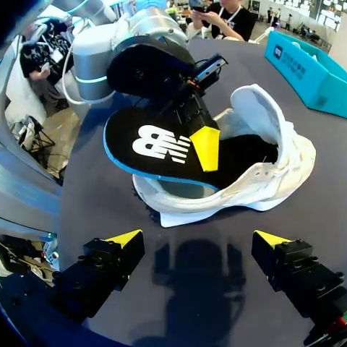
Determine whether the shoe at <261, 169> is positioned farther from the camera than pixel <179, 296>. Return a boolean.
False

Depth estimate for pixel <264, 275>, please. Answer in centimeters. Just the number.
15.9

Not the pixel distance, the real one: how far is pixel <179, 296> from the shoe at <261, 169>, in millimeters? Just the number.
205

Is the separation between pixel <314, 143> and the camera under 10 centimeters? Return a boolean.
False

